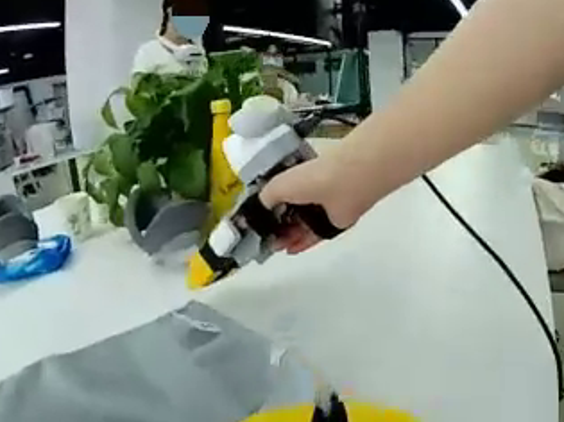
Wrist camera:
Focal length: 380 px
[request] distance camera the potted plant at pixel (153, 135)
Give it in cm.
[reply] ~55.8 cm
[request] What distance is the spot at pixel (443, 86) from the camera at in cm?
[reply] ~21.4 cm
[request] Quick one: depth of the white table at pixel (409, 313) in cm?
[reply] ~34.3 cm
